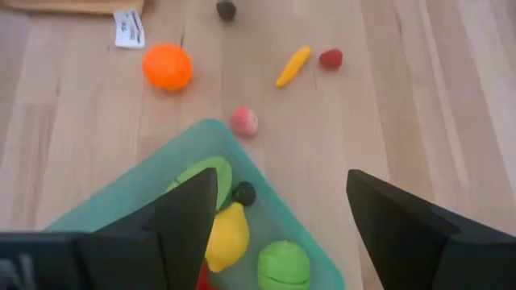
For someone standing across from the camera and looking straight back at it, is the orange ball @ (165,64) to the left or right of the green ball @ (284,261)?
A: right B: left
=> A: right
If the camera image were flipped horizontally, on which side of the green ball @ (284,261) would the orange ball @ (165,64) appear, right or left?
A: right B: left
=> A: right
